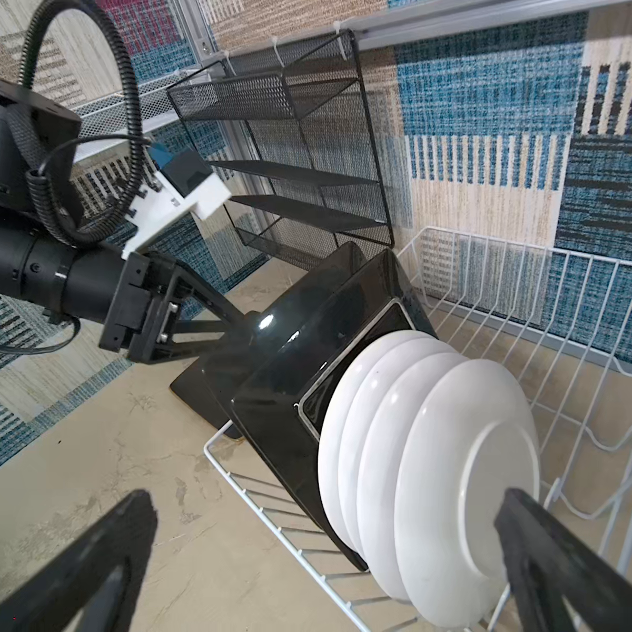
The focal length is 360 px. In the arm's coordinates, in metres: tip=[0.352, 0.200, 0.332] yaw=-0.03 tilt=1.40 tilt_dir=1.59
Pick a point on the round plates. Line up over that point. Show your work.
Round plates: pixel (457, 481)
Going straight down, the gripper lands: below the image
Error right in the image ~ 0.058 m
Error up in the image ~ 0.090 m
Image right, in the arm's axes = (cos(yaw), sin(yaw)) = (cos(-0.03), sin(-0.03)) = (1.000, -0.030)
Image up, in the arm's axes = (-sin(yaw), cos(yaw)) = (0.030, 1.000)
Move = error right * image right + error up * image up = 0.058 * (1.000, -0.030) + 0.090 * (0.030, 1.000) = (0.061, 0.088) m
Target = tip + move = (0.352, 0.200) + (0.061, 0.088) = (0.413, 0.288) m
Length of the move = sqrt(0.061**2 + 0.088**2) = 0.107 m
Lined up before the move (within 0.02 m)? 0.107 >= 0.02, so no
